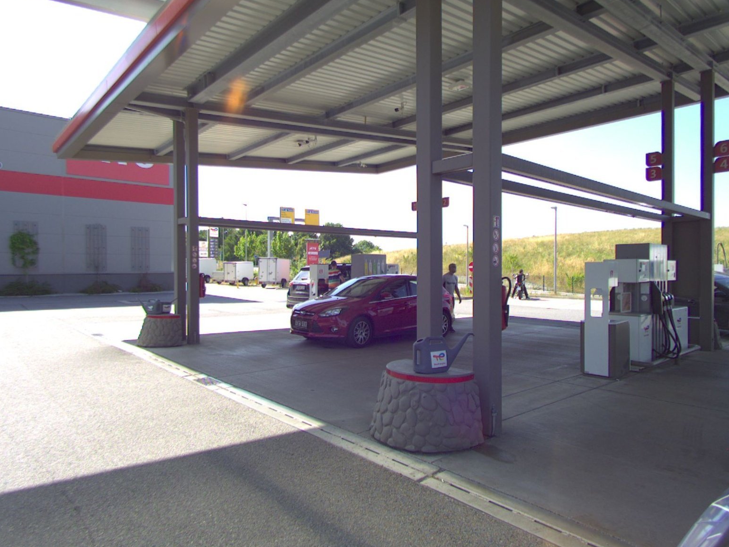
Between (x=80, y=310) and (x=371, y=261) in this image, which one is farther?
(x=80, y=310)

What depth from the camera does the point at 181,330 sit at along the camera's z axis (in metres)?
9.33

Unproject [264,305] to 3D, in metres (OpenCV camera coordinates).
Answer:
(-4.38, 1.37, 20.34)

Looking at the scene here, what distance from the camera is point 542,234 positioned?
73147 mm

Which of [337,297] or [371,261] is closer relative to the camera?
[337,297]

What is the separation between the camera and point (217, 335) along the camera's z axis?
35.4 feet

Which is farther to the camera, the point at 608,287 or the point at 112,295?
the point at 112,295

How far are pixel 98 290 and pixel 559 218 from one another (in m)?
26.5

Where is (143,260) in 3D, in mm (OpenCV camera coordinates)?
(-13194, -716, 27665)

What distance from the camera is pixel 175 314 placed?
9292 mm

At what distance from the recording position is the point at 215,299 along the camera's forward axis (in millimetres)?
23732

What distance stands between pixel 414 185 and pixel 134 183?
26.9m

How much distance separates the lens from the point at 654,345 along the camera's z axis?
7.73m

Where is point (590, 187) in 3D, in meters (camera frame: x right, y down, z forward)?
(2.83, -1.03, 5.99)

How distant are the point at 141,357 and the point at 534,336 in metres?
8.62

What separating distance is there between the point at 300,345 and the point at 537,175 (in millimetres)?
5995

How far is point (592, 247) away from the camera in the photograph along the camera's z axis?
55.1m

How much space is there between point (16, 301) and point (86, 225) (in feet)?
20.8

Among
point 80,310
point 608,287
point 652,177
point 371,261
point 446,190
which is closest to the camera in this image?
point 446,190

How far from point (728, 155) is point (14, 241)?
2848 cm

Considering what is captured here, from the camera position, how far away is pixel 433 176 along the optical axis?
15.8 feet

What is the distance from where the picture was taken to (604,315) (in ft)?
22.9

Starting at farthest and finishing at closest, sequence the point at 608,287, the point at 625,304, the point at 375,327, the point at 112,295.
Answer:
the point at 112,295, the point at 375,327, the point at 625,304, the point at 608,287
